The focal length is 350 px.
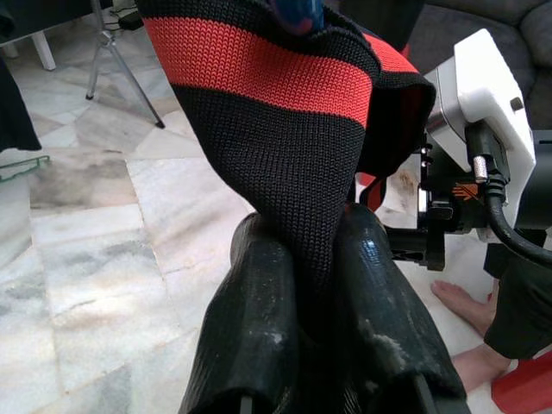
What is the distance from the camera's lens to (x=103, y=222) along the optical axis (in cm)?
106.1

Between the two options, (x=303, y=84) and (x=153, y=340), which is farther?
(x=153, y=340)

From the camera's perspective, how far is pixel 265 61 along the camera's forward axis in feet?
0.239

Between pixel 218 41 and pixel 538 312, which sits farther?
pixel 538 312

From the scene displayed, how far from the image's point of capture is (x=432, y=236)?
0.572ft

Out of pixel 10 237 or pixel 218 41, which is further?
pixel 10 237

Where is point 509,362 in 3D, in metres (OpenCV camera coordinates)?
(0.568, 0.389, 0.858)

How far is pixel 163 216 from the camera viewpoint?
1.101 meters

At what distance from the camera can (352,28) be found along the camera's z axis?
75 mm

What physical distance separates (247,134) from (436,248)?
0.138 meters

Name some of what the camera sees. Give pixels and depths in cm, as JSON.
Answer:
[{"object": "red-striped collar", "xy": [276, 72], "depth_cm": 7.4}]

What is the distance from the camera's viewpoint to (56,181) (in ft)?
3.806

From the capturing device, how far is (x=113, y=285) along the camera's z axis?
924 mm

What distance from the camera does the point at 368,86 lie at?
8.0 cm

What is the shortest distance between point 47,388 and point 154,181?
0.663 m

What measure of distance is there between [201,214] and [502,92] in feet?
3.440

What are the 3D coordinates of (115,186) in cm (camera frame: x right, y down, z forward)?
(-55.2, -6.3, 116.7)

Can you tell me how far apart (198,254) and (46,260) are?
1.355 ft
